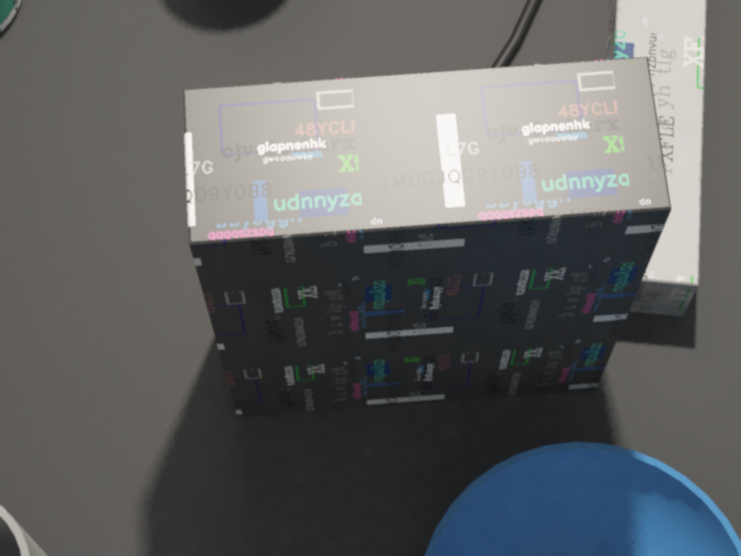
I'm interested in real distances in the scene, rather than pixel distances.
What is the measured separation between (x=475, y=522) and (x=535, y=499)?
31mm

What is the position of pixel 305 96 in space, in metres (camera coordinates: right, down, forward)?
(-0.023, -0.065, 0.589)

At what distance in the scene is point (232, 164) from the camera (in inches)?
22.80

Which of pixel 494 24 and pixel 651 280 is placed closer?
pixel 651 280

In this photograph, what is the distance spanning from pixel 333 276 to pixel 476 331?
0.09 metres

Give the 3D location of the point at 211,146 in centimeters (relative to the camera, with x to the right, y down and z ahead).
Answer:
(-5.6, -4.6, 58.2)

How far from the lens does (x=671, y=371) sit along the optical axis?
775mm

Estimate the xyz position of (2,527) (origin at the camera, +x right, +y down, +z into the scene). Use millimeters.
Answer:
(-158, 107, 706)

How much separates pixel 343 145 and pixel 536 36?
11.21 inches

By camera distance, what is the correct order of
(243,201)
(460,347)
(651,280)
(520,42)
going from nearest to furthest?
(243,201) → (460,347) → (651,280) → (520,42)

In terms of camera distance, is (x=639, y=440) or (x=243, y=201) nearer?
(x=243, y=201)

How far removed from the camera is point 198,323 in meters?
0.78

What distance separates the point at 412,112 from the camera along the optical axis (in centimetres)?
58.6

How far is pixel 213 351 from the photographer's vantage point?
2.557 feet

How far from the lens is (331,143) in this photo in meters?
0.58

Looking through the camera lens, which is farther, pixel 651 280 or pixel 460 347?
pixel 651 280

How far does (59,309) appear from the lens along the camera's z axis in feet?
2.58

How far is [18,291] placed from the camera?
79.1 centimetres

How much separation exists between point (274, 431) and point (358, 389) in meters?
0.05

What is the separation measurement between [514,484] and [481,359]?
59mm

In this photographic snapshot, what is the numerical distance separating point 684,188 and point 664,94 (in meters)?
0.05

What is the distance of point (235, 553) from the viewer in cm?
74.5

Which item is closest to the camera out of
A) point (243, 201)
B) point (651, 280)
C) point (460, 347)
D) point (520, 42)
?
point (243, 201)
